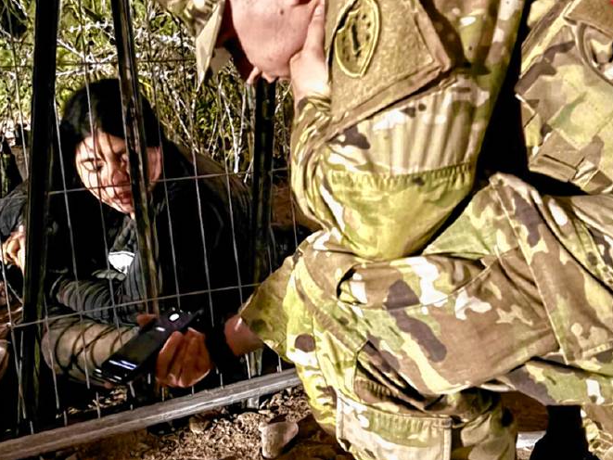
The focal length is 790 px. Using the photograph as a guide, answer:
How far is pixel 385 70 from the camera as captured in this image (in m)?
0.95

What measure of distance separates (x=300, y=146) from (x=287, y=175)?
1.06m

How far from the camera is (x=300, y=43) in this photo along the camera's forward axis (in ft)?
3.72

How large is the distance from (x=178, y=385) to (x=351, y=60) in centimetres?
97

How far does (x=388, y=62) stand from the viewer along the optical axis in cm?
95

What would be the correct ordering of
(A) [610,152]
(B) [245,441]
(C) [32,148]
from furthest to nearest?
(B) [245,441], (C) [32,148], (A) [610,152]

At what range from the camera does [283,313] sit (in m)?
1.53

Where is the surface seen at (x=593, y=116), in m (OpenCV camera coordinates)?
(0.36, -0.14, 0.99)

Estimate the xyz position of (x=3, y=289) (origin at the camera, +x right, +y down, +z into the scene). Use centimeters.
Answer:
(-106, 21, 278)

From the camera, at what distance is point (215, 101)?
242cm

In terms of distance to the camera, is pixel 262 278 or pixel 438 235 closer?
pixel 438 235

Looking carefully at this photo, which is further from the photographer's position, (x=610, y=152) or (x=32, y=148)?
(x=32, y=148)

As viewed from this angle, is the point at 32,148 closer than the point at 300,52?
No

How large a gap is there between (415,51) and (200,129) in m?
1.64

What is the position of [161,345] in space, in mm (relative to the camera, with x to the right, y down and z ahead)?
(-304, 243, 1670)

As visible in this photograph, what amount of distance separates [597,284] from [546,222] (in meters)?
0.10

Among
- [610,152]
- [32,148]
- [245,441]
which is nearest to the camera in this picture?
[610,152]

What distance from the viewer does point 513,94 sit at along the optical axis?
3.45 ft

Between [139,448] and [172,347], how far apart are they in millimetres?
401

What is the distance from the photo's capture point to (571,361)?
3.50 ft

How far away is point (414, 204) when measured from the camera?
1.01 m

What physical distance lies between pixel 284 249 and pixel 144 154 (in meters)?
0.68

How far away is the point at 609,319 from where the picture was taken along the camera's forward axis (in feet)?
3.33
